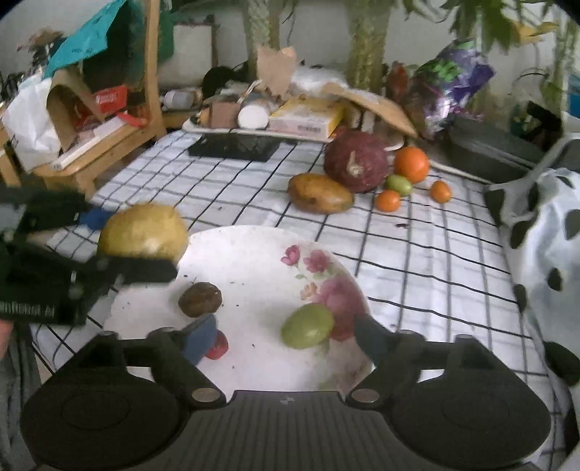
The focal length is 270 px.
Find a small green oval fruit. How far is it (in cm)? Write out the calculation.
Location: (311, 322)
Edges: (285, 344), (329, 309)
Span in the image = sqrt((329 - 285)**2 + (344 - 309)**2) = 56 px
True span ~ 3.9 cm
Distance = focal length * true span / span in the image = 270 * 3.9 / 56 = 18.8 cm
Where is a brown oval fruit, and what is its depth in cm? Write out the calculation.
Location: (313, 192)
Edges: (287, 190), (354, 198)
Span in the image = sqrt((354 - 287)**2 + (198 - 190)**2) = 67 px
True span ~ 7.3 cm
Distance = focal length * true span / span in the image = 270 * 7.3 / 67 = 29.4 cm
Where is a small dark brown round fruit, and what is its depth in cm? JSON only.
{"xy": [202, 298], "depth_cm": 19.9}
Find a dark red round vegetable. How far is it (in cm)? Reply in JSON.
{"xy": [355, 159], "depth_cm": 27.9}
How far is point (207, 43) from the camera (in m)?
0.783
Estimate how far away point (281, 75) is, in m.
0.445
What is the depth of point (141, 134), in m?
0.743
